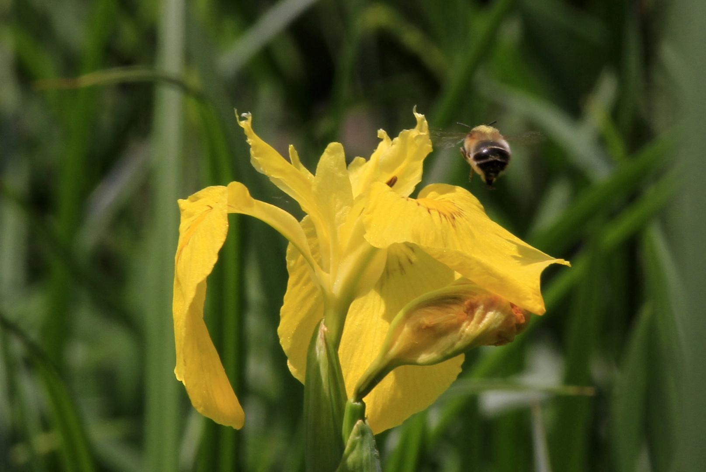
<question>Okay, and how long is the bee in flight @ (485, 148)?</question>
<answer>around 24 millimeters</answer>
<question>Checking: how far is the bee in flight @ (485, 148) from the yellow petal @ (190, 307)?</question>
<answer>Just about 96 millimeters.</answer>
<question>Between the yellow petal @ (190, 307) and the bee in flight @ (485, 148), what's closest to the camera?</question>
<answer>The nearer one is the yellow petal.</answer>
